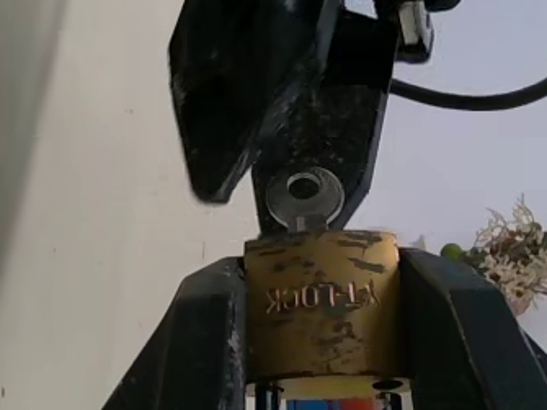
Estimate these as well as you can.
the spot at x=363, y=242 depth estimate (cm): 9.7
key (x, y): x=307, y=193
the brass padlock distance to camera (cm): 9.1
